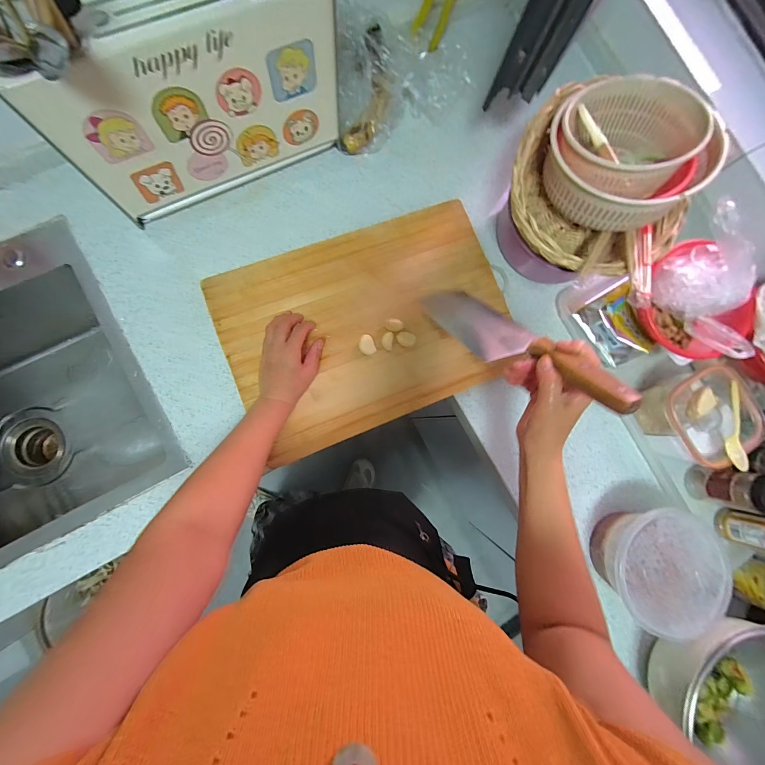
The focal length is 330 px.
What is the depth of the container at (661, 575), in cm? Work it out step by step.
Endpoints: (596, 570), (731, 571)
Physical size ≈ 20.9 cm
Apparent size = √((731 - 596)² + (571 - 570)²) = 135 px
Depth = focal length · physical size / apparent size = 330 · 20.9 / 135 = 51.1 cm
